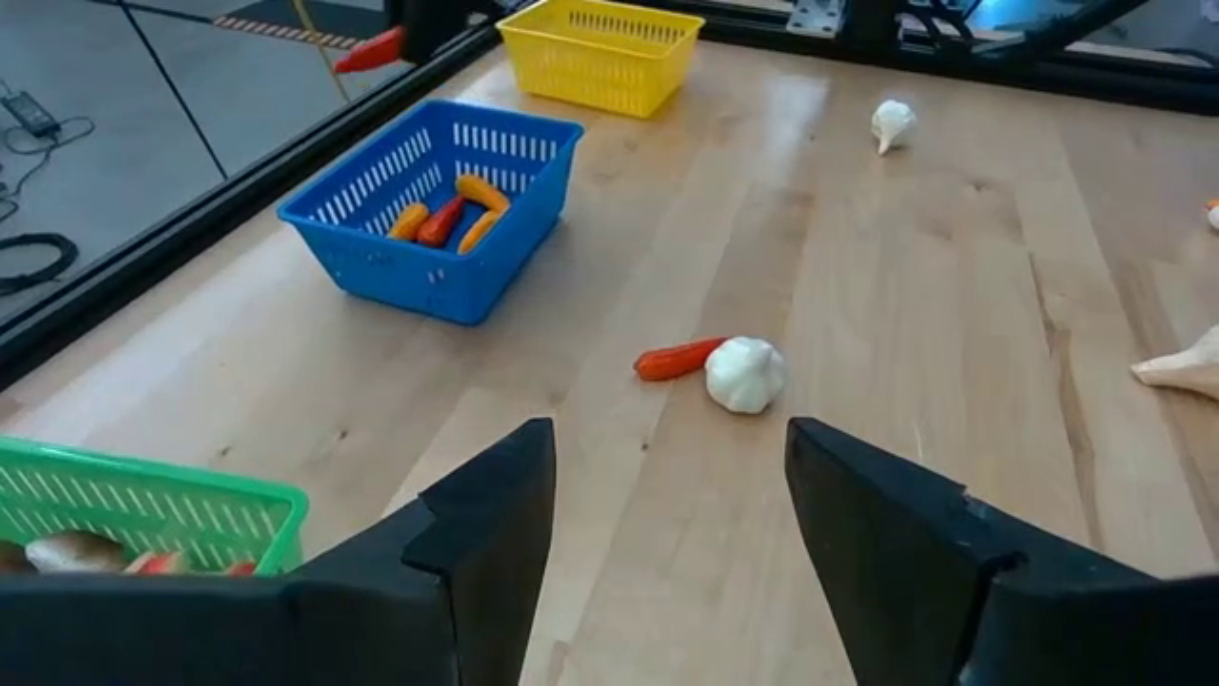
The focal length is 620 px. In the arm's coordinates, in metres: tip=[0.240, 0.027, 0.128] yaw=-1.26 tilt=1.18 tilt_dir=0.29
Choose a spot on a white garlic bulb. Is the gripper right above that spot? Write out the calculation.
White garlic bulb: at (743, 374)
Spot straight below the gripper: below the image
Gap right in the image ≈ 0.054 m
Gap up in the image ≈ 0.134 m
Image right, in the arm's axes = (cos(yaw), sin(yaw)) = (cos(-1.26), sin(-1.26)) = (0.306, -0.952)
Image up, in the arm's axes = (-sin(yaw), cos(yaw)) = (0.952, 0.306)
Move = gap right × image right + gap up × image up = 0.054 × (0.306, -0.952) + 0.134 × (0.952, 0.306) = (0.144, -0.010) m
Target = tip + move = (0.240, 0.027) + (0.144, -0.010) = (0.384, 0.017) m
Distance to move = √(0.144² + (-0.010)²) = 0.144 m
Lined up (within 0.02 m)? 0.144 ≥ 0.02, so no
